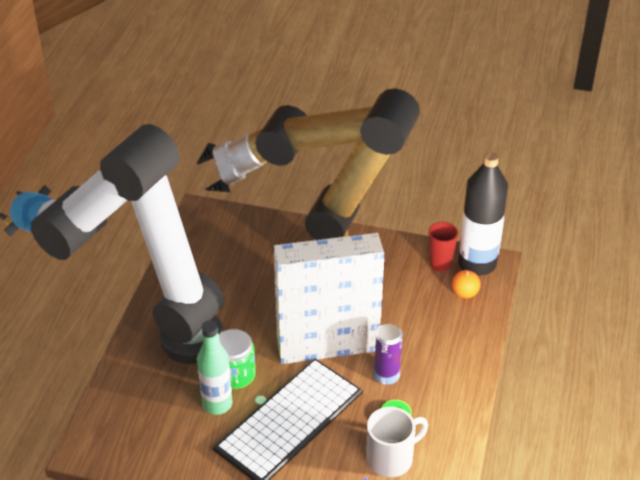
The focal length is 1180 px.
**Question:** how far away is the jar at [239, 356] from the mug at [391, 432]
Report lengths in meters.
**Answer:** 0.33 meters.

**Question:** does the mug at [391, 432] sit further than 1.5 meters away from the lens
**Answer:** Yes.

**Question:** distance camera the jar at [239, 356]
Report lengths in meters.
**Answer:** 2.34 meters.

